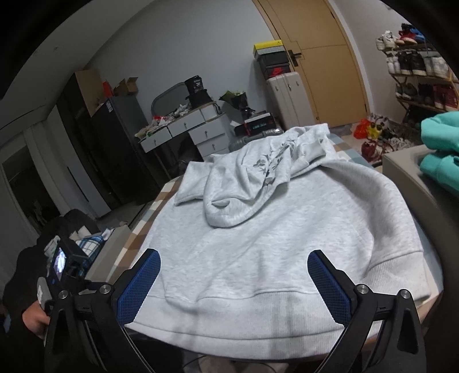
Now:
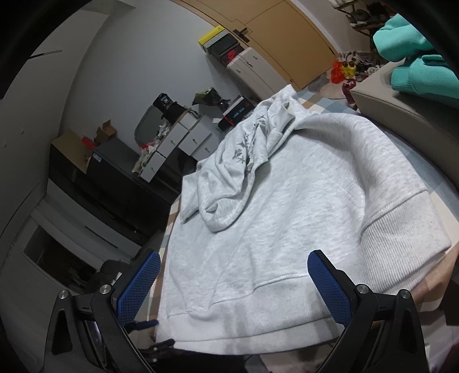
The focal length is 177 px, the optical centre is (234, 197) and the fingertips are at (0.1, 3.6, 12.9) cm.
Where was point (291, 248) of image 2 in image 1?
[304, 266]
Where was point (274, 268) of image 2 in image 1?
[287, 279]
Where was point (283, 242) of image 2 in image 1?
[298, 258]
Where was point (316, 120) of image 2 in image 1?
[348, 166]
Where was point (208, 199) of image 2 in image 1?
[217, 193]
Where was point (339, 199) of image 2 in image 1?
[350, 238]
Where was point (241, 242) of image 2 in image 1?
[253, 246]
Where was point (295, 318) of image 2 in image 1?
[293, 330]
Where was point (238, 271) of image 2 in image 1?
[241, 272]
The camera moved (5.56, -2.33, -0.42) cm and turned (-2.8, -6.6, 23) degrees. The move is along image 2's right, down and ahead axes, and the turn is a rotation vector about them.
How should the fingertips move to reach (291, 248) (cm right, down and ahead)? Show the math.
Match in image 1: (304, 266)
Lens distortion: too large to triangulate
Depth ≈ 15.9 cm
Right of the camera ≈ 5.4 cm
Down from the camera ≈ 4.9 cm
Offset = (right, down, depth) - fingertips = (5.4, 4.9, 15.9) - (0.1, 3.6, 12.9) = (5.3, 1.3, 3.0) cm
Between the fingers? no
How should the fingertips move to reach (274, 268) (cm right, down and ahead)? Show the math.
Match in image 1: (287, 279)
Lens distortion: too large to triangulate
Depth ≈ 15.5 cm
Right of the camera ≈ 3.8 cm
Down from the camera ≈ 6.7 cm
Offset = (right, down, depth) - fingertips = (3.8, 6.7, 15.5) - (0.1, 3.6, 12.9) = (3.7, 3.1, 2.6) cm
Between the fingers? no
